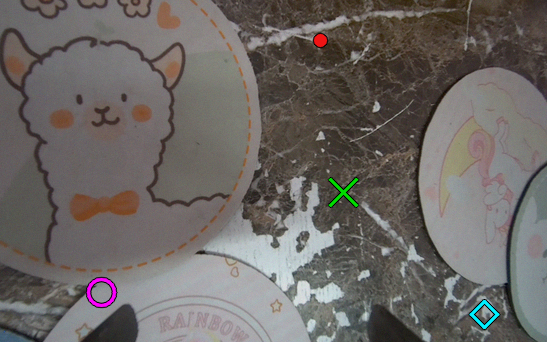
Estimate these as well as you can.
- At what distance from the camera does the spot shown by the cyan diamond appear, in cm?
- Depth: 22.7 cm.
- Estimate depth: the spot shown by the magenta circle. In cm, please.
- I'd say 12.6 cm.
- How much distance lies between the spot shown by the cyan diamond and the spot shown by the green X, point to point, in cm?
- approx 18.1 cm
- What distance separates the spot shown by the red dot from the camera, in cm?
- It's about 17.6 cm away.
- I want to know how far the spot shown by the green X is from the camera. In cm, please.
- Somewhere near 18.1 cm.
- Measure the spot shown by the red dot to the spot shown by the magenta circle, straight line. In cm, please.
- Estimated: 20.6 cm.
